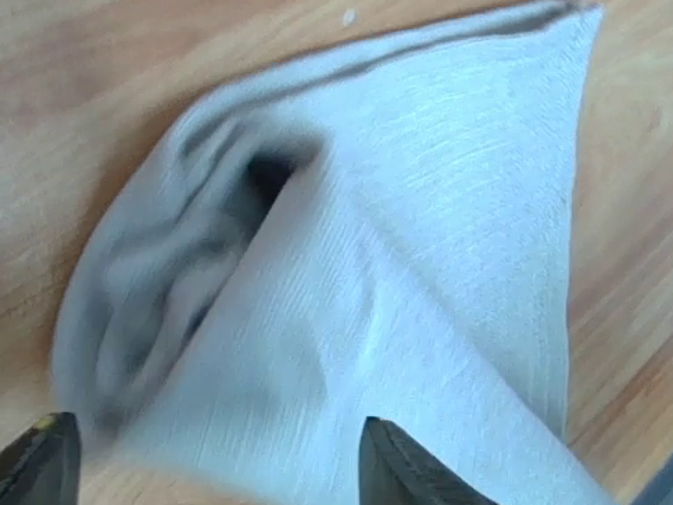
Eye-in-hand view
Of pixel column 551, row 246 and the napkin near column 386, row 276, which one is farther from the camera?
pixel column 551, row 246
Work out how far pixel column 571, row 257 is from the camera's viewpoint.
30.5cm
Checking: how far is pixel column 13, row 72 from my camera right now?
14.3cm
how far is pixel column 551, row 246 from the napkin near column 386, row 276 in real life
9.2cm
